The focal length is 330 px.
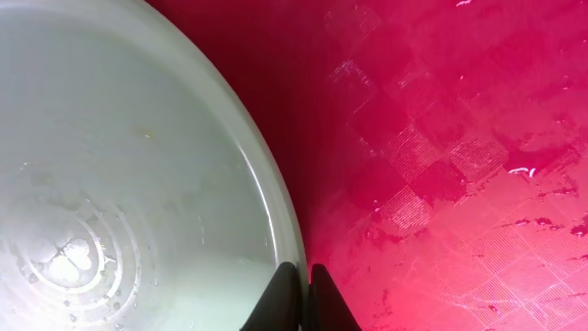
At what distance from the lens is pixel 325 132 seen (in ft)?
0.318

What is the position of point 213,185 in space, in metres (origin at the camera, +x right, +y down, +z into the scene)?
(-0.026, 0.006, 0.108)

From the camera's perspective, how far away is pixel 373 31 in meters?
0.088

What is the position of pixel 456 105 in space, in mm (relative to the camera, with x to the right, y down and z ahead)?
(44, -16, 88)

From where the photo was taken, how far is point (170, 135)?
4.16 inches

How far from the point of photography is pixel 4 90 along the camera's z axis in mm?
109

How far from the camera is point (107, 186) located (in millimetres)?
114

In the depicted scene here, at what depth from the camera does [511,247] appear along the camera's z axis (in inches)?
3.69

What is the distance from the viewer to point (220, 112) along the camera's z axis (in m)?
0.101

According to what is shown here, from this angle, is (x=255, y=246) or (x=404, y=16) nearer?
(x=404, y=16)

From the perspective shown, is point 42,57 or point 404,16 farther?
point 42,57

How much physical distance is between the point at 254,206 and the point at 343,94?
45mm

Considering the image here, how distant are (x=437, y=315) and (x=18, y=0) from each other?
16.3cm

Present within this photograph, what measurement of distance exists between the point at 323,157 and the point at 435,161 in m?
0.032

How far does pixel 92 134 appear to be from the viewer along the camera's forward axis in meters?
0.110

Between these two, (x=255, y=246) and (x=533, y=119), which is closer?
(x=533, y=119)

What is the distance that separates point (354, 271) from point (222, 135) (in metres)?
0.060

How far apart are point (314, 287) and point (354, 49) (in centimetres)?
6.2

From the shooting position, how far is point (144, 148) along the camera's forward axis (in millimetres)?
108

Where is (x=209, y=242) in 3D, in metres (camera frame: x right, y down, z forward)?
(-0.028, 0.026, 0.113)

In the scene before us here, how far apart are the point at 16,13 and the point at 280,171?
0.313 feet
